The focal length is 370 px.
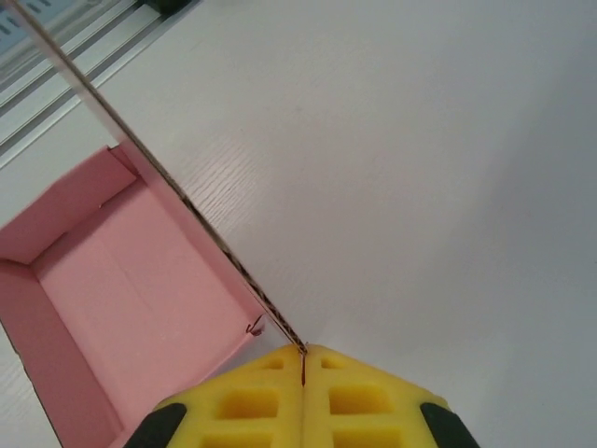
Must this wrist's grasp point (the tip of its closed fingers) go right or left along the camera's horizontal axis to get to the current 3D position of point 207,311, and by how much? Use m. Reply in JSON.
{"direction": "left", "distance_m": 0.062}

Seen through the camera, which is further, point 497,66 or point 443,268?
point 497,66

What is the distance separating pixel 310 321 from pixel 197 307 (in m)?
0.075

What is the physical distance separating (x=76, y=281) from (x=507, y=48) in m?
0.397

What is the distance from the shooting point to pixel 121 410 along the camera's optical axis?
0.219m

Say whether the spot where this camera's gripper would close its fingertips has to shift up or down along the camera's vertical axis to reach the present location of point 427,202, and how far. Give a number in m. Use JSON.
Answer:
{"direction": "up", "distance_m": 0.052}

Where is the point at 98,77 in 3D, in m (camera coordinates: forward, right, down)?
(0.312, -0.174, -0.127)

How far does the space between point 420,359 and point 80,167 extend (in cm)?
25.0

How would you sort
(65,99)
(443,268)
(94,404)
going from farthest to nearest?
(65,99) → (443,268) → (94,404)

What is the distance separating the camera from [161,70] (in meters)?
0.313

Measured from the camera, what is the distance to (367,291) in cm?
24.7

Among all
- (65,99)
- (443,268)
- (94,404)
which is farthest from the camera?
(65,99)

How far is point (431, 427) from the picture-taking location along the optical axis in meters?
0.057

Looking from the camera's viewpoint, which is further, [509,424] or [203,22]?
[203,22]

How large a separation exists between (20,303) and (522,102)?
1.297ft

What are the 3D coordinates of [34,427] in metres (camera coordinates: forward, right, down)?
(0.219, -0.161, 0.123)

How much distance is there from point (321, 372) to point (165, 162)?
246mm

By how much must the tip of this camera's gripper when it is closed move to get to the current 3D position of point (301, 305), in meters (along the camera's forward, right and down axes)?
(0.150, 0.000, 0.019)

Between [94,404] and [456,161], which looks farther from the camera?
[456,161]

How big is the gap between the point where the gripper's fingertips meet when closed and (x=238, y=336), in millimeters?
149

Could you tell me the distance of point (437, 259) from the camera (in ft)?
0.835

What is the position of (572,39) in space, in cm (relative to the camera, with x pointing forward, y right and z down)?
(32.5, 24.5, -16.5)

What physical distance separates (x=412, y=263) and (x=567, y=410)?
12.6 centimetres

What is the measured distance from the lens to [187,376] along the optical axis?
0.740 feet

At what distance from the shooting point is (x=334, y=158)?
11.14 inches

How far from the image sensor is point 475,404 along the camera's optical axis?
0.223 meters

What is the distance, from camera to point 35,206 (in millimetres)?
227
